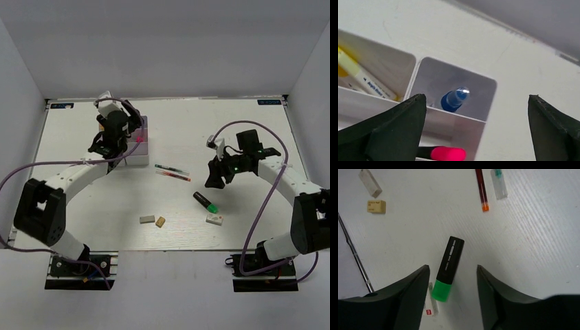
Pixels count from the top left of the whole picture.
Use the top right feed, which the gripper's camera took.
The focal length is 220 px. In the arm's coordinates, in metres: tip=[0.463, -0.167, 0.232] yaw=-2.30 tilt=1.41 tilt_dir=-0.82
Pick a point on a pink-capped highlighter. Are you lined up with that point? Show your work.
Pink-capped highlighter: at (446, 153)
Where the gripper would land if lowered vertically: (405, 149)
Error right in the image: about 0.025 m
Error up in the image: about -0.018 m
Image right, in the arm's axes = (cos(yaw), sin(yaw)) = (cos(-2.30), sin(-2.30)) = (-0.666, -0.746)
Image up, in the arm's axes = (-sin(yaw), cos(yaw)) = (0.746, -0.666)
Move = error right * image right + error up * image up = 0.025 * (-0.666, -0.746) + (-0.018) * (0.746, -0.666) = (-0.030, -0.007) m
New position = tip + move = (0.463, -0.167) + (-0.030, -0.007) = (0.433, -0.174) m
Distance to move = sqrt((-0.030)^2 + (-0.007)^2) = 0.031 m
Lined up (within 0.02 m)? 0.031 >= 0.02, so no
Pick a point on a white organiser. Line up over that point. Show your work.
White organiser: at (489, 88)
Where the gripper would land if lowered vertically: (405, 149)
Error right in the image: about 0.063 m
Error up in the image: about 0.057 m
Image right, in the arm's axes = (cos(yaw), sin(yaw)) = (cos(-2.30), sin(-2.30)) = (-0.666, -0.746)
Image up, in the arm's axes = (-sin(yaw), cos(yaw)) = (0.746, -0.666)
Move = error right * image right + error up * image up = 0.063 * (-0.666, -0.746) + 0.057 * (0.746, -0.666) = (0.001, -0.085) m
New position = tip + move = (0.463, -0.167) + (0.001, -0.085) = (0.464, -0.252) m
Distance to move = sqrt(0.001^2 + (-0.085)^2) = 0.085 m
Lined up before the move (within 0.02 m)? 0.085 >= 0.02, so no
